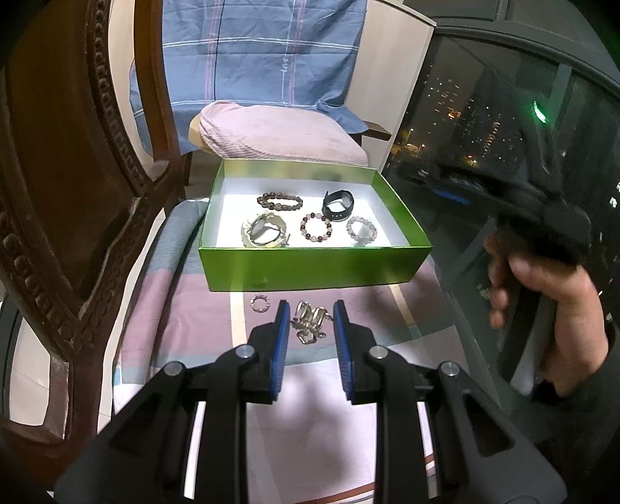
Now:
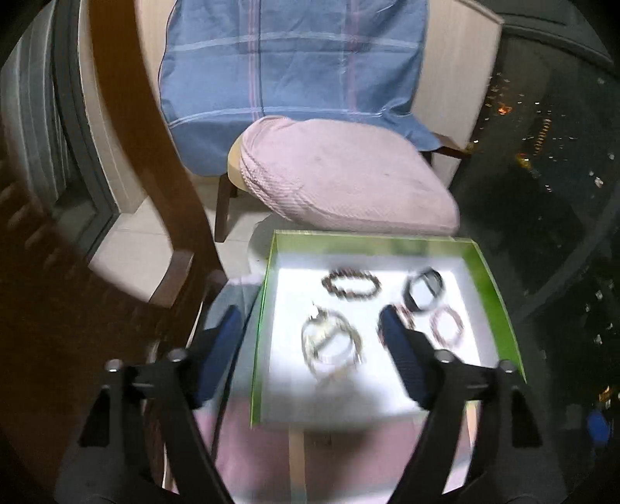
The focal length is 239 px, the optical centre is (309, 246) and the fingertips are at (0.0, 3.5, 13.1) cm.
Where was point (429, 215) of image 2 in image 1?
[339, 154]
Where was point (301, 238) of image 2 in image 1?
[241, 164]
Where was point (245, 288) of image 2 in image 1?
[199, 203]
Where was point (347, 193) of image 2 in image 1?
[276, 141]
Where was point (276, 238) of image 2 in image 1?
[224, 164]
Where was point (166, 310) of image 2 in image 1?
[150, 181]
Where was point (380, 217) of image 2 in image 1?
[300, 154]
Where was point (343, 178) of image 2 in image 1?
[274, 134]
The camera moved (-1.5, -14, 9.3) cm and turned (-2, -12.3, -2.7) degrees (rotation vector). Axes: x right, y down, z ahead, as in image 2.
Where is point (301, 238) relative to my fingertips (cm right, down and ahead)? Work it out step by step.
In image 1: (241, 164)
Lens distortion: too large to triangulate
Depth ≈ 27.5 cm
Right of the camera = (x - centre x) × depth / focal length = (301 - 309) × 27.5 / 239 = -0.9 cm
Down from the camera = (y - centre y) × depth / focal length = (238 - 246) × 27.5 / 239 = -0.9 cm
From the fingertips = (right, down, depth) - fingertips = (-0.9, -0.9, 27.5) - (0.0, 3.5, 13.1) = (-0.9, -4.4, 14.4) cm
Is that point where the fingertips would close? no
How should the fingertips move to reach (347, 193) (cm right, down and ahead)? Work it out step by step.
In image 1: (276, 141)
Lens distortion: too large to triangulate
Depth ≈ 31.8 cm
Right of the camera ≈ 5.2 cm
Down from the camera ≈ -7.3 cm
From the fingertips = (right, down, depth) - fingertips = (5.2, -7.3, 31.8) - (0.0, 3.5, 13.1) = (5.2, -10.8, 18.7) cm
Is that point where the fingertips would close? no
